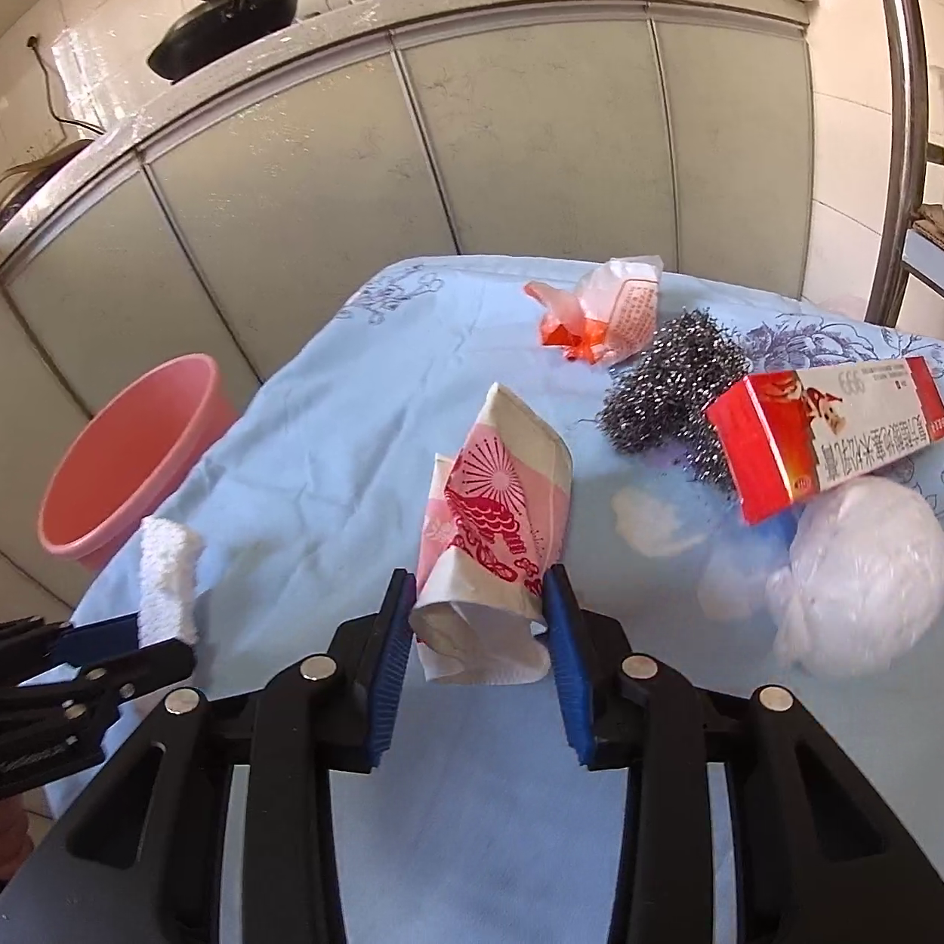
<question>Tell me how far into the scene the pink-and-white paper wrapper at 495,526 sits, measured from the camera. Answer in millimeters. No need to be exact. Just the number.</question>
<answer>127</answer>
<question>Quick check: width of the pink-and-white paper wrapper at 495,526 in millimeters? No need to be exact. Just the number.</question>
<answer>41</answer>
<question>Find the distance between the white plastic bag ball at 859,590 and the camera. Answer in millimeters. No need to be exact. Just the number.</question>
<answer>89</answer>
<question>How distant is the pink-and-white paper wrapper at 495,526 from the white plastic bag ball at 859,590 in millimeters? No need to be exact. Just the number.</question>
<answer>105</answer>
